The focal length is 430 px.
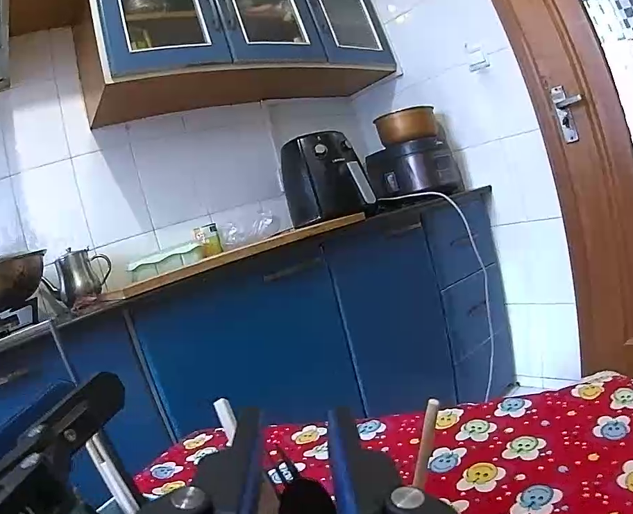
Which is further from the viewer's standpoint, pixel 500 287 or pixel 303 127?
pixel 303 127

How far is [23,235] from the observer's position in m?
1.018

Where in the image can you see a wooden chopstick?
[424, 446]

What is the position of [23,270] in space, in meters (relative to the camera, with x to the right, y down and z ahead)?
(-0.624, 0.010, 0.756)

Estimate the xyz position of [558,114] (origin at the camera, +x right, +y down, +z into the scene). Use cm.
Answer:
(76.1, -47.1, 113.9)

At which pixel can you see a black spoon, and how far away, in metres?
[306, 512], 0.163 metres

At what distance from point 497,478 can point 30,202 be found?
1.284m

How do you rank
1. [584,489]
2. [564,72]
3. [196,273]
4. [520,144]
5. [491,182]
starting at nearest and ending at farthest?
[584,489] → [196,273] → [564,72] → [520,144] → [491,182]

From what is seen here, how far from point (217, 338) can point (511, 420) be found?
594mm

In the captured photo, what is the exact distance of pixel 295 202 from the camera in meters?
1.349

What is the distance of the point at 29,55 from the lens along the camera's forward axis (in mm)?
1047

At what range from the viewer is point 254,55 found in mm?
1175

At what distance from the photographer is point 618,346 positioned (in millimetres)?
1137

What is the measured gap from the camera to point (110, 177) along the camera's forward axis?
3.915ft

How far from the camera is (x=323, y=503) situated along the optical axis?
0.537 ft

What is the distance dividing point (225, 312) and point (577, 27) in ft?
4.266

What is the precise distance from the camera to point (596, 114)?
3.416ft

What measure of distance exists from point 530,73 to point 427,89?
43.8 centimetres

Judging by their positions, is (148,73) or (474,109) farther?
(474,109)
